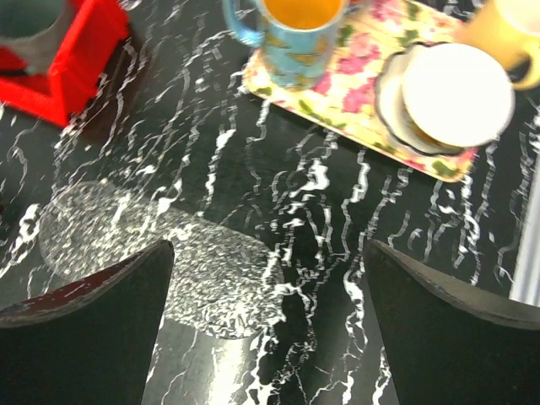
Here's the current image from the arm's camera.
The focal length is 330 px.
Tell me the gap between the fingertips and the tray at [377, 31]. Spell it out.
Forty-one centimetres.
